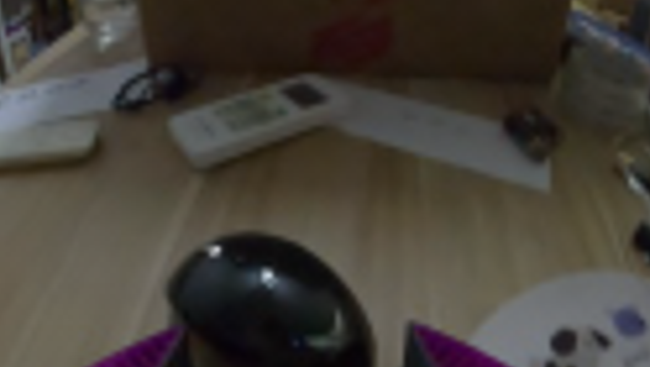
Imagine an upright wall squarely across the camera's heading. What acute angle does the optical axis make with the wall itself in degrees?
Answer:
51 degrees
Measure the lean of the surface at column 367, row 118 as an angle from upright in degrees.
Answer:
90 degrees
